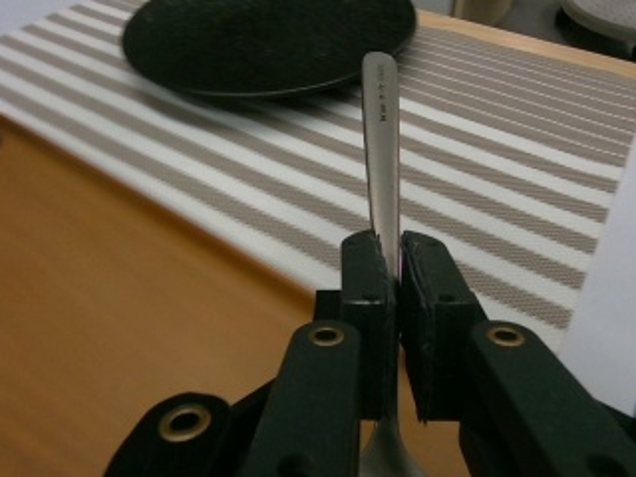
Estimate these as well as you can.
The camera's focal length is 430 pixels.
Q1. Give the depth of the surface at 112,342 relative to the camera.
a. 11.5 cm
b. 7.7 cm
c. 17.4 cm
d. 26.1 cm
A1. c.

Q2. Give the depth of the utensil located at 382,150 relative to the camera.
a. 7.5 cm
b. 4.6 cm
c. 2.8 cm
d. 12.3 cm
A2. d.

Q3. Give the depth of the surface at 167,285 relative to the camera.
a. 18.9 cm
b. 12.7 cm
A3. a.

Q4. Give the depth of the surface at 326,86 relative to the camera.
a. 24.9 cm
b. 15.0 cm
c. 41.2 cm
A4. a.

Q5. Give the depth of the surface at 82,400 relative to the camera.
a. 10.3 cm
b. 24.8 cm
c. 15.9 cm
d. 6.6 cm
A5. c.

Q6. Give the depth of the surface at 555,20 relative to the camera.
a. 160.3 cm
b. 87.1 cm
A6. a.

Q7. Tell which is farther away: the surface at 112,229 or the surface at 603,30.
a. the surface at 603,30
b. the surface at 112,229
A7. a.

